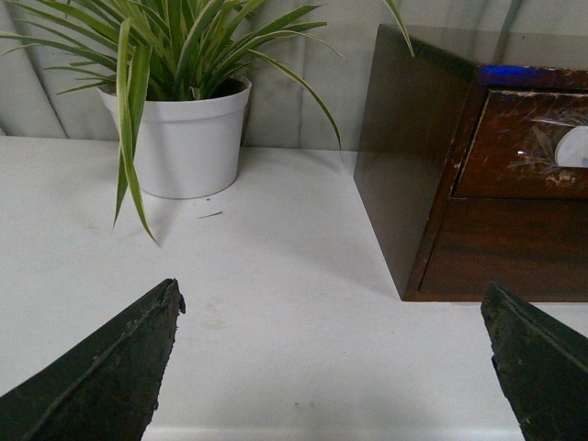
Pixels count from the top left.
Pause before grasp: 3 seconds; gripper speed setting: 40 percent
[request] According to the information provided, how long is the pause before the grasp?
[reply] The pause before the grasp is 3 seconds.
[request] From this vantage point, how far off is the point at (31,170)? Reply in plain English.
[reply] The camera is separated from the point at (31,170) by 51.7 centimetres.
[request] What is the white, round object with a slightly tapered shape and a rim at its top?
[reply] A plant pot
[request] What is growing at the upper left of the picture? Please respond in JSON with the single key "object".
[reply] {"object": "plant"}
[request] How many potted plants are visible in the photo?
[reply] There is one potted plant visible.
